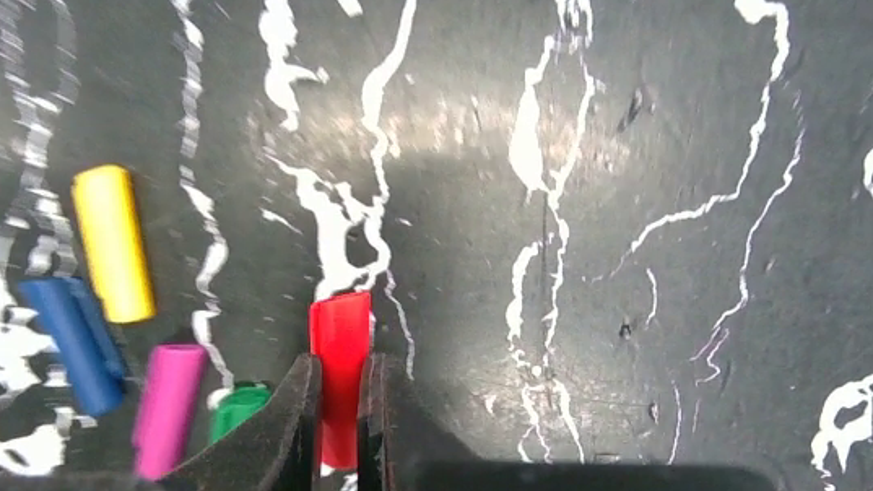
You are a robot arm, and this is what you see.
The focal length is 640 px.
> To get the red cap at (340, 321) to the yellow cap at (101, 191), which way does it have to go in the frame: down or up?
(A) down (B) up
B
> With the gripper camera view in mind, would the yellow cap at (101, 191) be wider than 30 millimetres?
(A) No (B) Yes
A
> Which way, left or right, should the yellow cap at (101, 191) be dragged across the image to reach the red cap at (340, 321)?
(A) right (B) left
A
